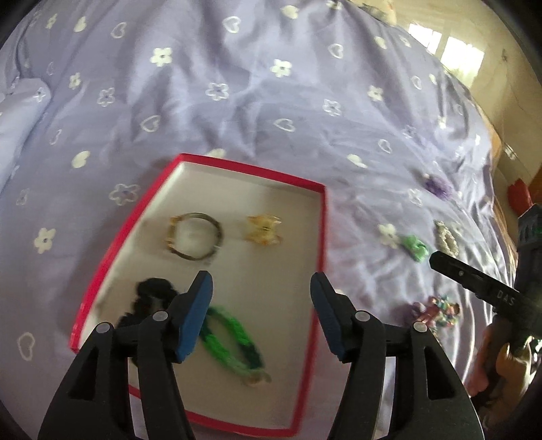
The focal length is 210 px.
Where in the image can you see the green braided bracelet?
(234, 341)

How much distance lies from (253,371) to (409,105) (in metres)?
0.624

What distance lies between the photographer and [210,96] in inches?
13.18

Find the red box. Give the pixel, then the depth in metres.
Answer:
[323, 237], 0.216 metres

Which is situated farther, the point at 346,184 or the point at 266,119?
the point at 266,119

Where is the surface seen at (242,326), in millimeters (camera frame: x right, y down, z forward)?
(-17, 92, 169)

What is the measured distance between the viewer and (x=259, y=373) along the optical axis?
14.0 cm

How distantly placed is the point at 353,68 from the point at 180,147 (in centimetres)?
42.4

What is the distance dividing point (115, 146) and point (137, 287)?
10.20 inches

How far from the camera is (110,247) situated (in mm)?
174

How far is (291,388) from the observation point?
140 millimetres

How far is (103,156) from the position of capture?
0.849ft

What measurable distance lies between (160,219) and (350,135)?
0.387 m

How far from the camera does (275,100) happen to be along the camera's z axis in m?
0.367

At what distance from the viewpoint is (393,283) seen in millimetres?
218

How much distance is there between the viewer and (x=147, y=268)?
194 millimetres

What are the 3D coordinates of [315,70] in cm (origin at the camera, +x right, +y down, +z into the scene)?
(11.9, -33.1, 35.7)

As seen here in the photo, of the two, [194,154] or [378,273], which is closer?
[378,273]

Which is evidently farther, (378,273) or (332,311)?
(378,273)
